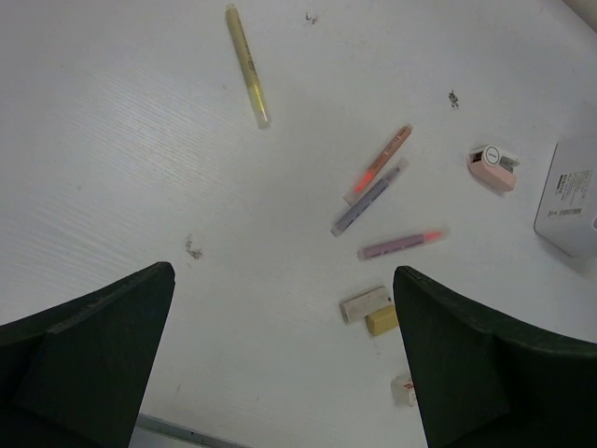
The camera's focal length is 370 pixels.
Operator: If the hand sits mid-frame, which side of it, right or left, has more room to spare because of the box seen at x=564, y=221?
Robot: left
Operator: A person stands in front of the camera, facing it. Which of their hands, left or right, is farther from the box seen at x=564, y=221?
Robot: right
